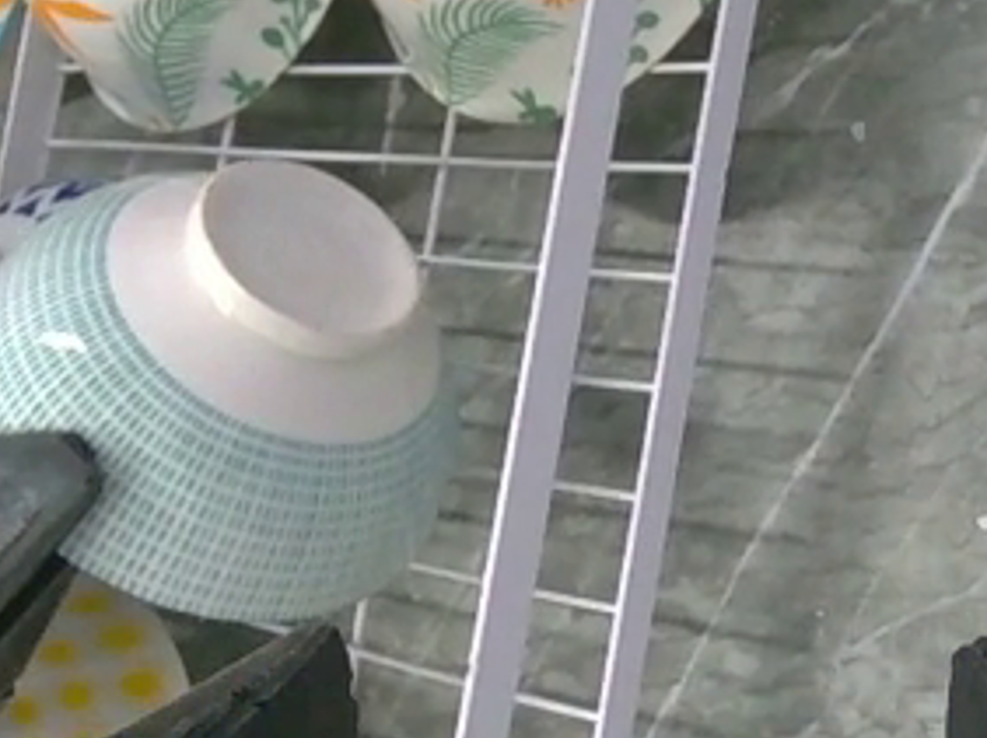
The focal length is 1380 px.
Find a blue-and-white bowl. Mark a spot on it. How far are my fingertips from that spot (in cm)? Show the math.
Where the fingertips would meet: pixel (673, 646), depth ≈ 14.9 cm
Blue-and-white bowl: pixel (229, 327), depth ≈ 28.3 cm
Ahead = object depth - fingertip depth = 28.3 - 14.9 = 13.4 cm
Right of the fingertips ≈ -9.4 cm
Down from the fingertips ≈ -5.0 cm
Total distance = sqrt(ahead^2 + right^2 + down^2) = sqrt(13.4^2 + (-9.4)^2 + (-5.0)^2) = 17.1 cm
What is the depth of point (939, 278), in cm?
34.2
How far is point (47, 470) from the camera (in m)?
0.264
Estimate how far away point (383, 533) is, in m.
0.308
